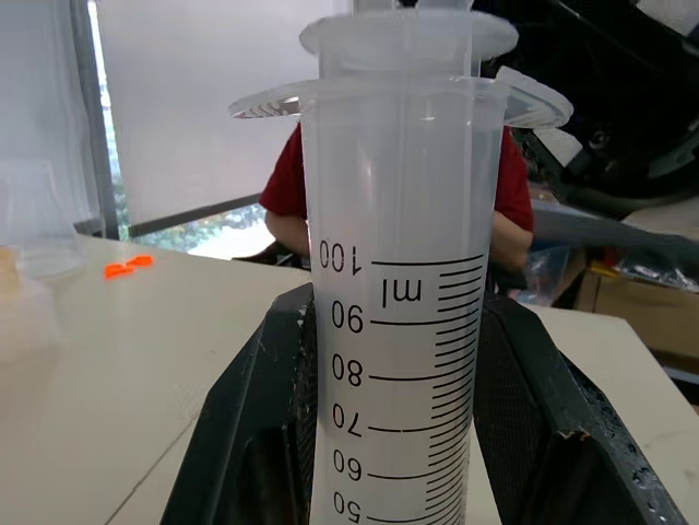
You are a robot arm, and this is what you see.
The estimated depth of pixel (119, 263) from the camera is 582 millimeters.
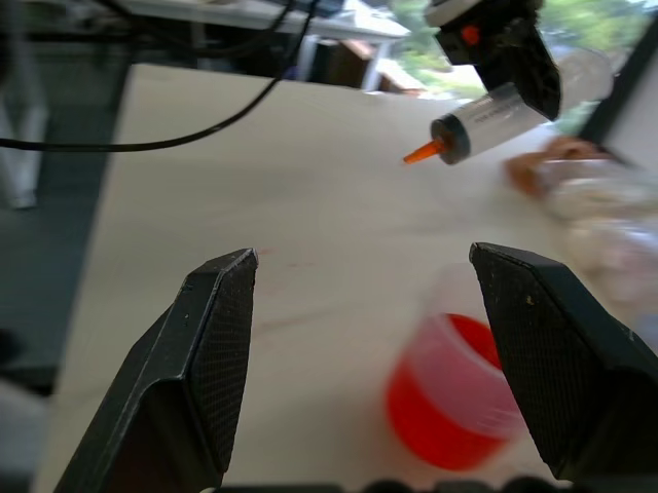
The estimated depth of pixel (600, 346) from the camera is 60 millimeters.
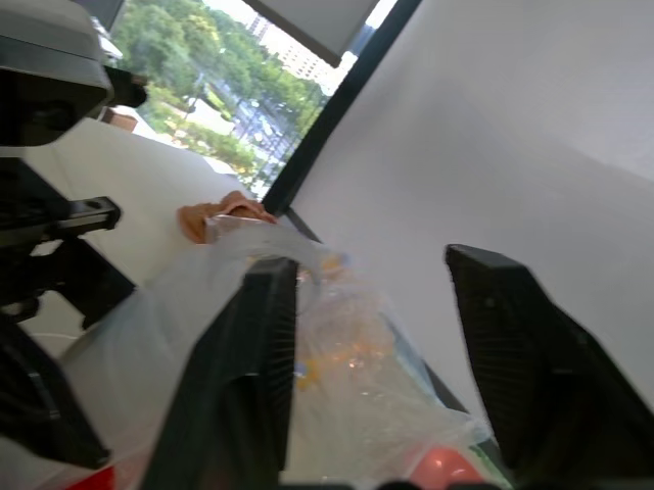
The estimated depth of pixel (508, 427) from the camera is 72 millimeters.
